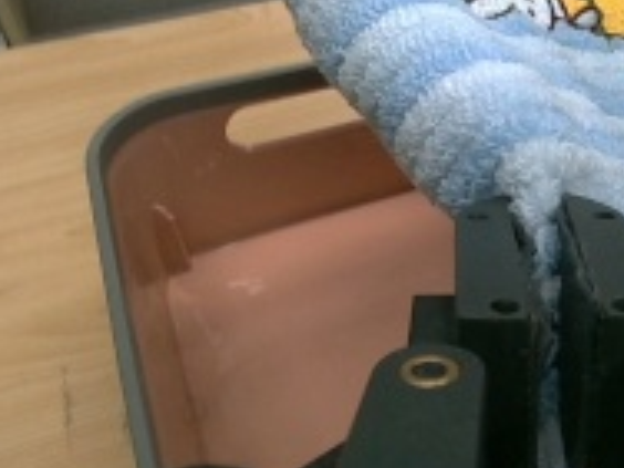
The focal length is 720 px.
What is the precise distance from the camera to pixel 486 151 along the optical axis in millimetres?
112

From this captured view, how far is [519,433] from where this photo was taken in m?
0.076

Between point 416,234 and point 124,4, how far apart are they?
58.16 inches

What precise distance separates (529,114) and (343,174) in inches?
9.93

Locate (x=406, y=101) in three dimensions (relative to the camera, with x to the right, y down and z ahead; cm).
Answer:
(1.6, -2.2, 12.0)

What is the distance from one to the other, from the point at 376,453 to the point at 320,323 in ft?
0.904

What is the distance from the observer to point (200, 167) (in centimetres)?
33.9

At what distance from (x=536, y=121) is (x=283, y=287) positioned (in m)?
0.243

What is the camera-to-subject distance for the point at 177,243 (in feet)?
1.143

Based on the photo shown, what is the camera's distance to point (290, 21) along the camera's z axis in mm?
517

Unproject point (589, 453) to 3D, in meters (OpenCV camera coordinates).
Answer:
(0.031, 0.025, 0.077)

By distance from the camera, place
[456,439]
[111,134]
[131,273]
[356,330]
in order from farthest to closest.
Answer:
[356,330] → [111,134] → [131,273] → [456,439]

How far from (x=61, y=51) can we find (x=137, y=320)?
0.305m

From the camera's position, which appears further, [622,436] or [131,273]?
[131,273]

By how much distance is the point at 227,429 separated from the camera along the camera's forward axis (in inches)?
11.94

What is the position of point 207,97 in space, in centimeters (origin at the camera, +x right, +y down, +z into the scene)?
(-4.2, -5.8, 32.1)

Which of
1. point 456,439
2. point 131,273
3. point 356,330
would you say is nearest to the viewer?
point 456,439

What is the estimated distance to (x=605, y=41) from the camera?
0.503 feet

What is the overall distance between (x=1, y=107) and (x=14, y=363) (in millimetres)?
190

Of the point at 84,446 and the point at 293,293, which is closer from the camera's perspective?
the point at 84,446

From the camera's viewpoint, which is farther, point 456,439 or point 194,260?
point 194,260

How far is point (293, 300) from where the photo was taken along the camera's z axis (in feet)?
1.128

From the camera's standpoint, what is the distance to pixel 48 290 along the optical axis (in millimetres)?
365
